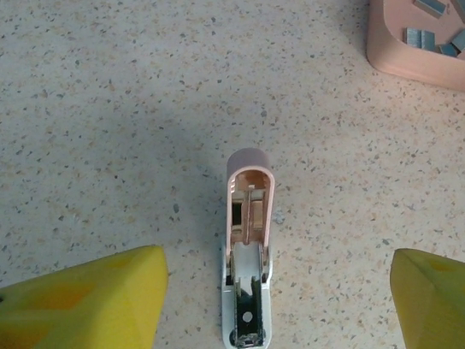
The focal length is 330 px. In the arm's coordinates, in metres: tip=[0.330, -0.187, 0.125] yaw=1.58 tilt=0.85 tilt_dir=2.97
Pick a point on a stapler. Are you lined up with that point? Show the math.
Stapler: at (248, 255)
Where the gripper would land if lowered straight down: (244, 266)
Offset right in the image ≈ 0.002 m
Offset up in the image ≈ 0.006 m
Image right, in the arm's axes = (cos(yaw), sin(yaw)) = (cos(1.58), sin(1.58)) = (-0.009, 1.000)
Image up, in the arm's axes = (-sin(yaw), cos(yaw)) = (-1.000, -0.009)
Move = offset right × image right + offset up × image up = 0.002 × (-0.009, 1.000) + 0.006 × (-1.000, -0.009) = (-0.006, 0.002) m
Goal = tip + move = (0.330, -0.187) + (-0.006, 0.002) = (0.324, -0.185) m
Length of the move = √((-0.006)² + 0.002²) = 0.006 m
Lined up (within 0.02 m)? 0.006 < 0.02, so yes
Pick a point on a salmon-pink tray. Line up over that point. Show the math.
Salmon-pink tray: at (427, 76)
Where the gripper would land if lowered straight down: (244, 266)
Offset right in the image ≈ 0.134 m
Offset up in the image ≈ 0.137 m
Image right, in the arm's axes = (cos(yaw), sin(yaw)) = (cos(1.58), sin(1.58)) = (-0.009, 1.000)
Image up, in the arm's axes = (-sin(yaw), cos(yaw)) = (-1.000, -0.009)
Move = offset right × image right + offset up × image up = 0.134 × (-0.009, 1.000) + 0.137 × (-1.000, -0.009) = (-0.138, 0.133) m
Goal = tip + move = (0.330, -0.187) + (-0.138, 0.133) = (0.192, -0.054) m
Length of the move = √((-0.138)² + 0.133²) = 0.192 m
Lined up before moving (within 0.02 m)? 0.192 ≥ 0.02, so no
